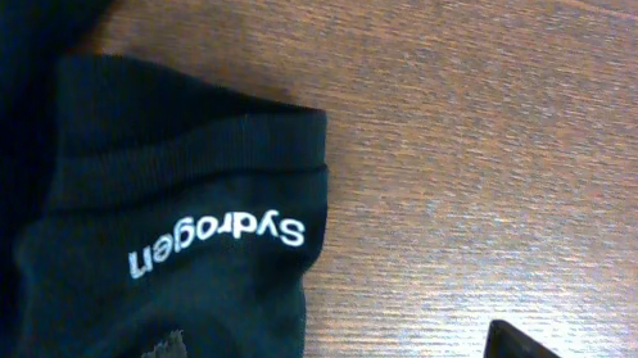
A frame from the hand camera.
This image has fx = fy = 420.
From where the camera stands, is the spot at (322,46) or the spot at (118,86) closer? spot at (118,86)
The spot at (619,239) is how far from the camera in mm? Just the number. 152
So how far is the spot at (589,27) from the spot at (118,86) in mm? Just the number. 161
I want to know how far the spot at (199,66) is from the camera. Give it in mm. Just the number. 133
